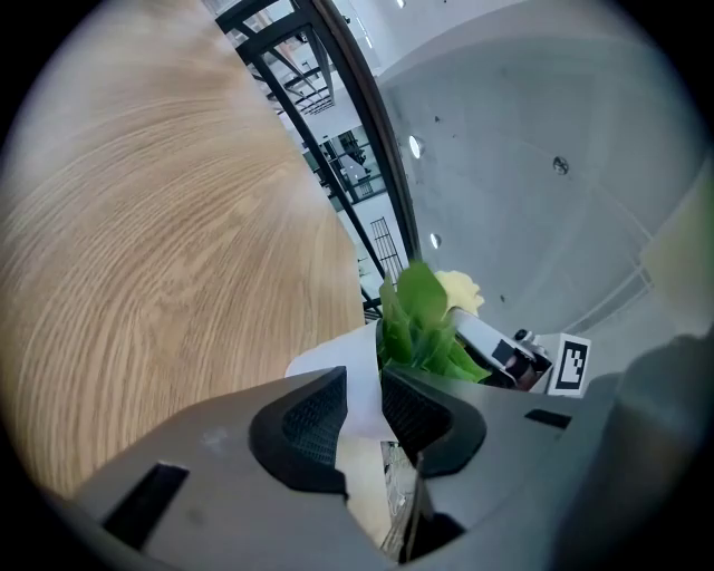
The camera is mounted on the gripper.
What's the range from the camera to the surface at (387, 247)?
About 7.067 m
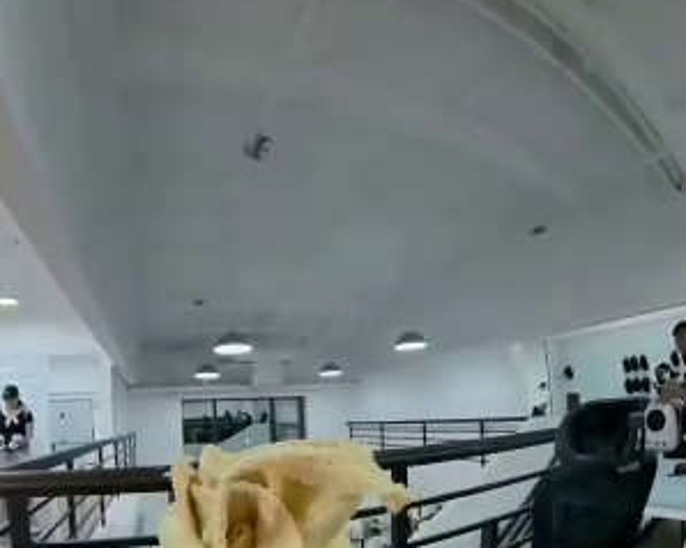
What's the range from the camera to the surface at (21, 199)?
About 1.158 m
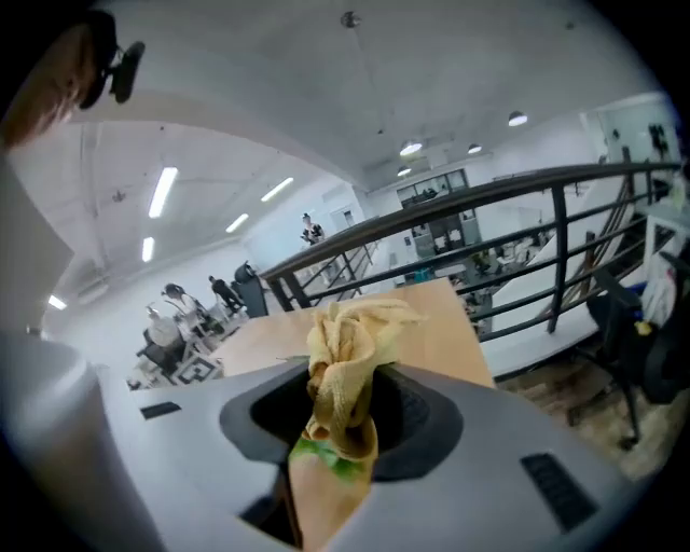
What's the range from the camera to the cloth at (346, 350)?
About 0.088 m
